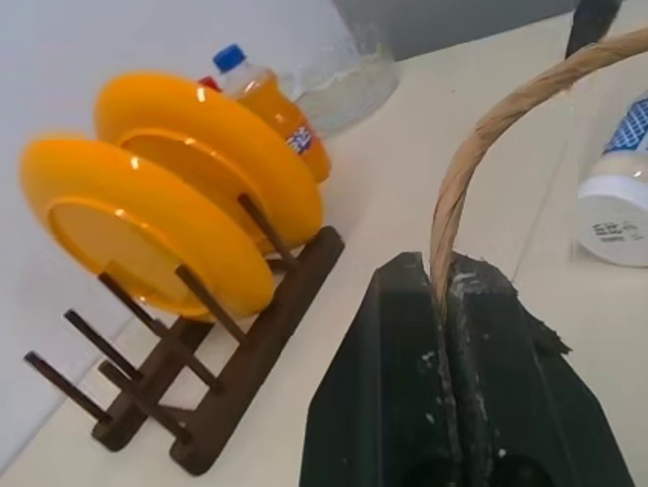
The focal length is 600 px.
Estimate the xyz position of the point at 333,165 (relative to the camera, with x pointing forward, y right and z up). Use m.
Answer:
(0.613, 0.010, 0.079)

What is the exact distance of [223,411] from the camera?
400 millimetres

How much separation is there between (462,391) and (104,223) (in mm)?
350

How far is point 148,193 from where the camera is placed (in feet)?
1.14

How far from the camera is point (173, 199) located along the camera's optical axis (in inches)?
13.75

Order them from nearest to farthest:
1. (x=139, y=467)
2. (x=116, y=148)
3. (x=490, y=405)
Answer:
(x=490, y=405)
(x=116, y=148)
(x=139, y=467)

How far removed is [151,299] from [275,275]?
93 mm

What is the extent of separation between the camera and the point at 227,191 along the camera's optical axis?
42.5cm

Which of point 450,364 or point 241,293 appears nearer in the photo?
point 450,364

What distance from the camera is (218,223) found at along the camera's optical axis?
36.0 centimetres

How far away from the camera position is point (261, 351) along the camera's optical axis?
0.42 metres

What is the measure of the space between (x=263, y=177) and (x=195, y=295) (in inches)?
3.48

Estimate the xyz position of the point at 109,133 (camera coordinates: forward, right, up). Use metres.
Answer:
(0.442, -0.153, 0.079)

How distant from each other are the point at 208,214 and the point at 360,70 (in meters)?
0.35

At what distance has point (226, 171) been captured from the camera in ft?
1.34

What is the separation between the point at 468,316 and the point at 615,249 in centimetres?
28.4

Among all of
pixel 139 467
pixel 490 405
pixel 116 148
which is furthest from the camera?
pixel 139 467

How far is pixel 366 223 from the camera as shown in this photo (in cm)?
49.8

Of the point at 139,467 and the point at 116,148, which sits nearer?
the point at 116,148

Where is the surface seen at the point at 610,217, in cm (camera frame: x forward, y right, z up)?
(30.4, 15.0, 1.3)

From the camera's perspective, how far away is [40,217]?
16.53 inches

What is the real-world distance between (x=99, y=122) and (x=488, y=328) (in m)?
0.42
